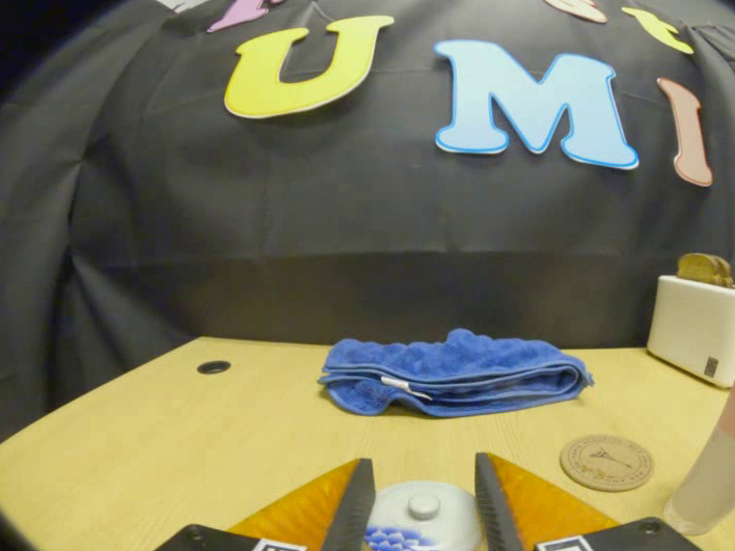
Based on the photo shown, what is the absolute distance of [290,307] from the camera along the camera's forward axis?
58.5cm

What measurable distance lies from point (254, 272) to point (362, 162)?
0.942 ft

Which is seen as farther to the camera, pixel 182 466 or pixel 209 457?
pixel 209 457

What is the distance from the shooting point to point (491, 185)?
0.496 m

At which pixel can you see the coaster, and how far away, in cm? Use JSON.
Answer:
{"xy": [605, 462], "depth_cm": 18.4}

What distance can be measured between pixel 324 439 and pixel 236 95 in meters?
0.693

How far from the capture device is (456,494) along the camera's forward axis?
111 mm

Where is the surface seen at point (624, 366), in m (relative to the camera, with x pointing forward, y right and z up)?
(0.390, 0.402, -0.154)

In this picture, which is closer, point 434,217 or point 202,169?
point 434,217

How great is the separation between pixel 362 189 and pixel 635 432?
54.4cm

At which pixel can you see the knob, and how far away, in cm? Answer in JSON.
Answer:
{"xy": [424, 504], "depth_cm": 10.0}

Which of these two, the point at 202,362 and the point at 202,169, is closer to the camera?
the point at 202,362

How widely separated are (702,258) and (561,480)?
16.71 inches

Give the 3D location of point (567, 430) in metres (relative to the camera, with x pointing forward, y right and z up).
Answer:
(0.260, 0.202, -0.178)

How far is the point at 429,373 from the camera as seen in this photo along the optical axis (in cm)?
39.2

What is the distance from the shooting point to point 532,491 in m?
0.084

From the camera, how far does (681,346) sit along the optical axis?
0.327 meters

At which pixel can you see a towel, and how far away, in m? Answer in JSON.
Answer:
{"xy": [453, 373], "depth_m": 0.382}

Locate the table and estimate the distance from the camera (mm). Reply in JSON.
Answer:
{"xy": [173, 444], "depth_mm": 268}

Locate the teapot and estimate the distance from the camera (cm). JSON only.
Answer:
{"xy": [422, 548], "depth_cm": 8.2}

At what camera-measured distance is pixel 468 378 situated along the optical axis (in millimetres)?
354

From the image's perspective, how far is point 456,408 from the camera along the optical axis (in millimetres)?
341
